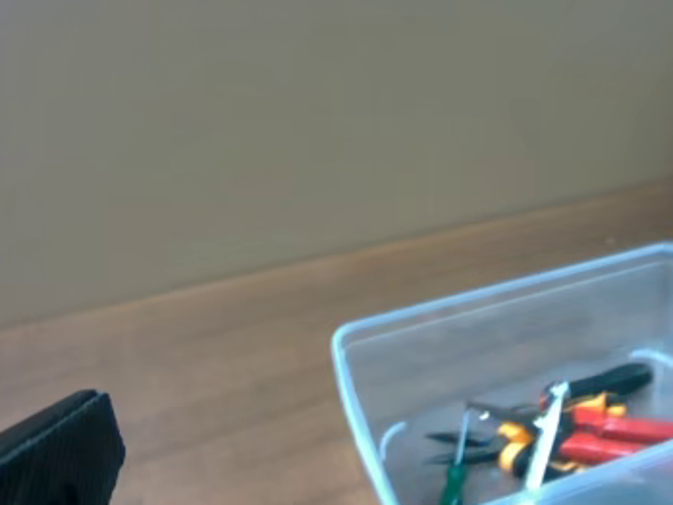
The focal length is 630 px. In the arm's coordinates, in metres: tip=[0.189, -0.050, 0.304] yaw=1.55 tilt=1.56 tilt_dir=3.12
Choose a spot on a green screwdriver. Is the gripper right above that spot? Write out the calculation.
Green screwdriver: at (457, 471)
Going straight down, the gripper lands: below the picture
Gap right in the picture ≈ 0.010 m
Gap up in the picture ≈ 0.237 m
Picture right, in the arm's axes = (cos(yaw), sin(yaw)) = (cos(1.55), sin(1.55)) = (0.021, 1.000)
Picture up, in the arm's axes = (-sin(yaw), cos(yaw)) = (-1.000, 0.021)
Move = gap right × picture right + gap up × picture up = 0.010 × (0.021, 1.000) + 0.237 × (-1.000, 0.021) = (-0.237, 0.015) m
Goal = tip + move = (0.189, -0.050) + (-0.237, 0.015) = (-0.048, -0.035) m
Length of the move = √((-0.237)² + 0.015²) = 0.237 m
Lined up (within 0.02 m)? 0.237 ≥ 0.02, so no
